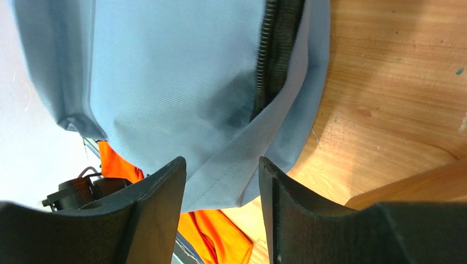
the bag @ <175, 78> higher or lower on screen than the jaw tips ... Higher
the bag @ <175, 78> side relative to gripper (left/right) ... Left
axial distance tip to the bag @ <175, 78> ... 0.045 m
